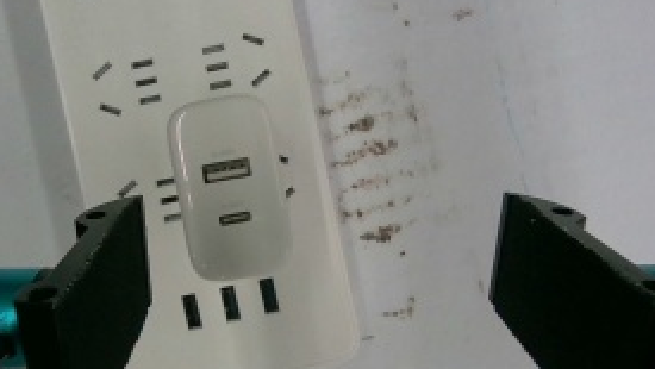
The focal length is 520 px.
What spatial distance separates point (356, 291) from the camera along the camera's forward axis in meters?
0.21

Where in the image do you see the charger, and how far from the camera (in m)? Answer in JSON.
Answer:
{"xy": [229, 189], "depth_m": 0.180}

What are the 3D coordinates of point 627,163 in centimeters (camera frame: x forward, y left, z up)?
(22.9, -12.3, 0.9)

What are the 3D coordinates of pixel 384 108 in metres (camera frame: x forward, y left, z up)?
(0.216, -0.022, 0.031)

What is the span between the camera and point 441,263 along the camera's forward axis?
220 millimetres

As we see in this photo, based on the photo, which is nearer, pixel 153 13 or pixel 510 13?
pixel 153 13

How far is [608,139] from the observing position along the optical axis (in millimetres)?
228

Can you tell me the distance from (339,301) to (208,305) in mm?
47

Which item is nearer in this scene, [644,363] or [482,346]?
[644,363]

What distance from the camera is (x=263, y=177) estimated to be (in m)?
0.18

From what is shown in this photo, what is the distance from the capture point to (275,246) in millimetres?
182

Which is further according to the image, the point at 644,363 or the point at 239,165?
the point at 239,165

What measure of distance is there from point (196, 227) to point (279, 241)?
3.0 centimetres

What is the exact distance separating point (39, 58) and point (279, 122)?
0.343ft

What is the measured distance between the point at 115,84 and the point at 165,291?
0.07 m

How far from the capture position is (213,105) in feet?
0.59

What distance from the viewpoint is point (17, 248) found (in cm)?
19.7

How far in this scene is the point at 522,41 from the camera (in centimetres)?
22.3
